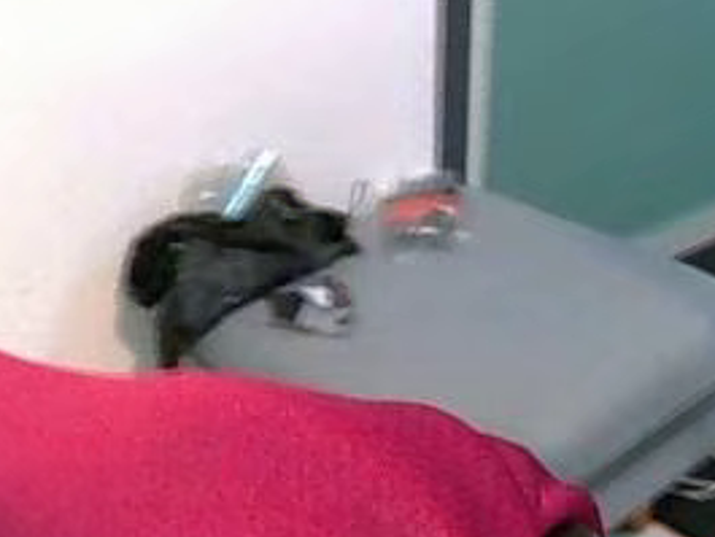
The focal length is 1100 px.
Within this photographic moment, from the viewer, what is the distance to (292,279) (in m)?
1.247

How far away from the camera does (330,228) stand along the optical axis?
1297 mm

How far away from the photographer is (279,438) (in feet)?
0.286

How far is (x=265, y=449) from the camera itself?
8.6cm

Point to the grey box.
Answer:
(530,325)

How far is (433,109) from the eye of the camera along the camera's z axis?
153.1 cm
